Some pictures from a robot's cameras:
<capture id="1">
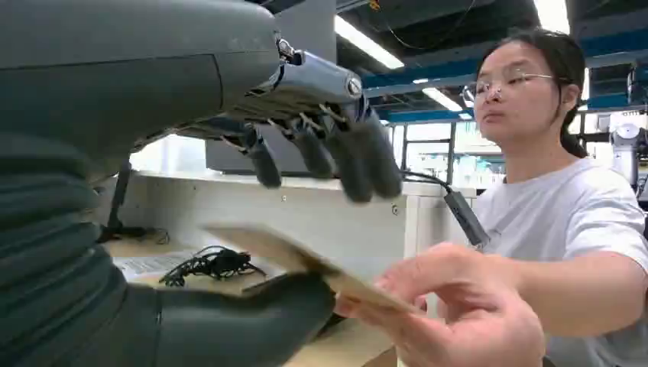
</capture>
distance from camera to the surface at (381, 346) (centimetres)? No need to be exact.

47 cm

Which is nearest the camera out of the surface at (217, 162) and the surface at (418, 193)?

The surface at (418, 193)

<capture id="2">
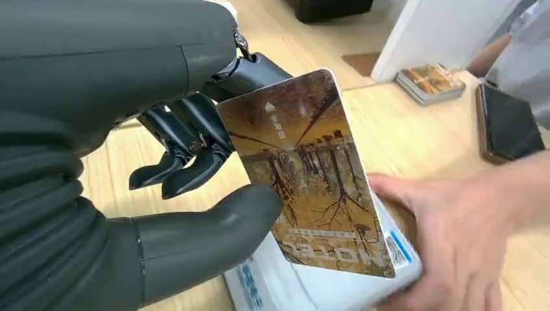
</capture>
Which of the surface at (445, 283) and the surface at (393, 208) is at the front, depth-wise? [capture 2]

The surface at (445, 283)

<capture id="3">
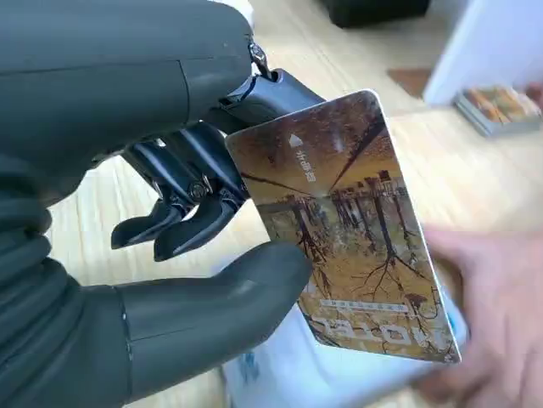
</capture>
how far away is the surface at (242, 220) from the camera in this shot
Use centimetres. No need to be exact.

23 cm

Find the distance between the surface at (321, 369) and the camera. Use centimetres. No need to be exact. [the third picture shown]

15 cm

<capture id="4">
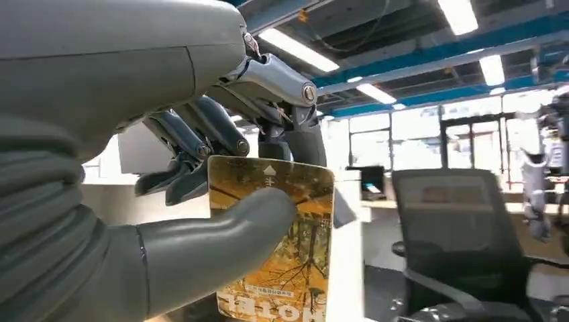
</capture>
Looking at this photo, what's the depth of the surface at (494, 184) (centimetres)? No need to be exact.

102 cm

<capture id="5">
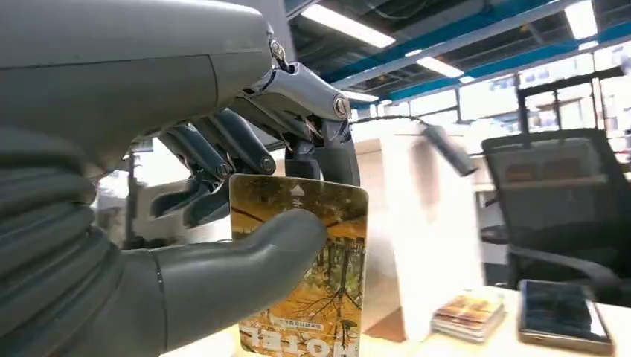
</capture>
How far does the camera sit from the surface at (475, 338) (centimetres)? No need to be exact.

31 cm

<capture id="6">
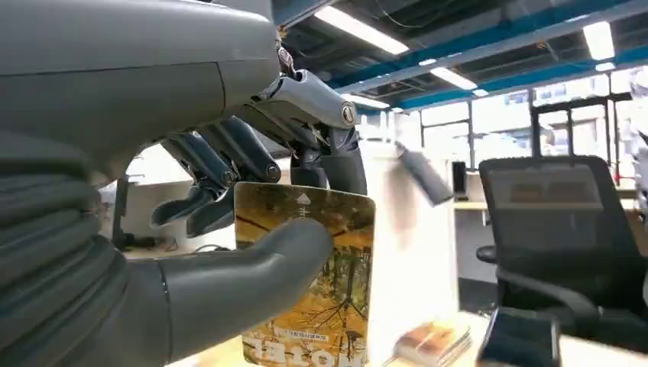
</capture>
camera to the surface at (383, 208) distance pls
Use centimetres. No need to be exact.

35 cm

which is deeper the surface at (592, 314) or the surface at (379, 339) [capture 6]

The surface at (592, 314)

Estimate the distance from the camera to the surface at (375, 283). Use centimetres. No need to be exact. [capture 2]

16 cm

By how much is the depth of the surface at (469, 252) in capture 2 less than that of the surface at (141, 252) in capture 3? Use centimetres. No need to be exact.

3 cm

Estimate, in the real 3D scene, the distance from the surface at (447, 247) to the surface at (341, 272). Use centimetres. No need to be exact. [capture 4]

67 cm

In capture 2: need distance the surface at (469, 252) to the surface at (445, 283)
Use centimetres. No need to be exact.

3 cm

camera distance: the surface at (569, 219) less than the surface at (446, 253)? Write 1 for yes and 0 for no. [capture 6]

0

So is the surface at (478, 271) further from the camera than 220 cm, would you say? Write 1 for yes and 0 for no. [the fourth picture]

0

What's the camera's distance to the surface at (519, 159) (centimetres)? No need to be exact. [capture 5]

96 cm

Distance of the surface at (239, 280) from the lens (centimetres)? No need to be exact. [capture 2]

15 cm

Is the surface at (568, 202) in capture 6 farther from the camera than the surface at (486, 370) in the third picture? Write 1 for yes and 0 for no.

1

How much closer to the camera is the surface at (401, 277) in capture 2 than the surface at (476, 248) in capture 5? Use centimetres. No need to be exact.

28 cm

